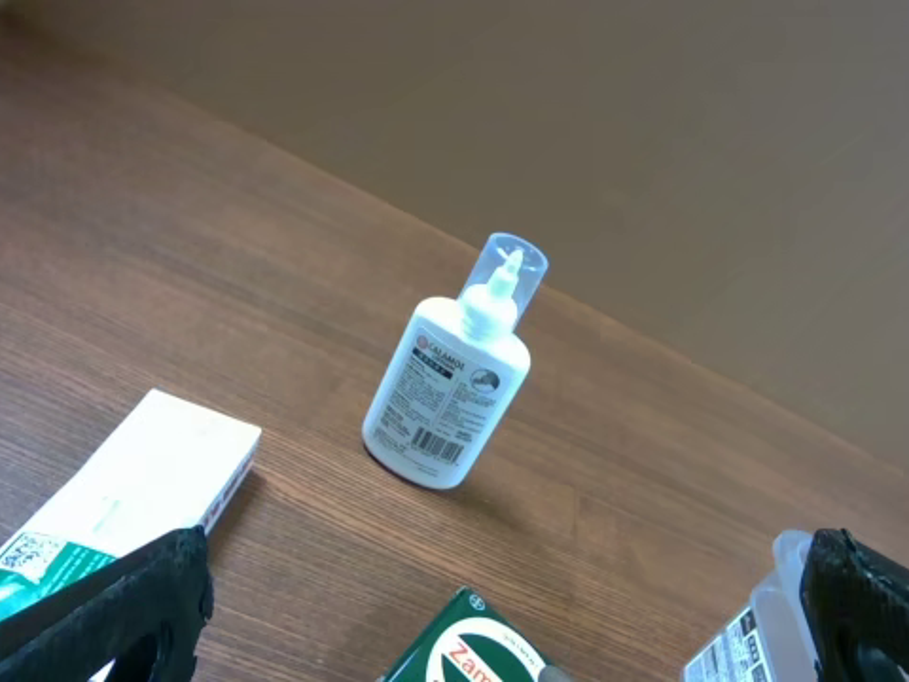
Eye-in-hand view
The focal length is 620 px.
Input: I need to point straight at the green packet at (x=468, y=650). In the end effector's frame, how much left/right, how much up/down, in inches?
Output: Move the gripper 0.6 inches left and 5.5 inches down.
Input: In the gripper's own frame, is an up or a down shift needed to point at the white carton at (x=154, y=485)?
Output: In the gripper's own frame, the vertical direction toward the white carton at (x=154, y=485) is down.
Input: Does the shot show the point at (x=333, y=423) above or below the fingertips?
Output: The point at (x=333, y=423) appears above the fingertips in the shot.
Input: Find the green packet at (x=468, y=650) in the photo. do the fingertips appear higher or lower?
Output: The fingertips are higher in the photo.
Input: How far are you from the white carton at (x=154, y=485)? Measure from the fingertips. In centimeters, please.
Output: My estimate: 19.5 centimeters.
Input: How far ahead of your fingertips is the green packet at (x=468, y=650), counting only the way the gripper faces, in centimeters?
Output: 9.0 centimeters.
